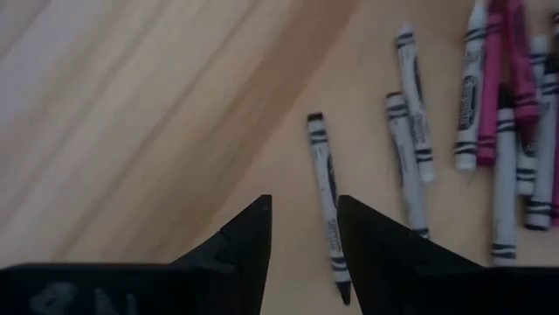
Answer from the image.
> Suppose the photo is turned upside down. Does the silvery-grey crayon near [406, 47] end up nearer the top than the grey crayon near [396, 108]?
no
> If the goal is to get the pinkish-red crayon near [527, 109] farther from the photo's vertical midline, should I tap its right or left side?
left
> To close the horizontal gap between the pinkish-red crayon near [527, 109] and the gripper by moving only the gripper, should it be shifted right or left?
right
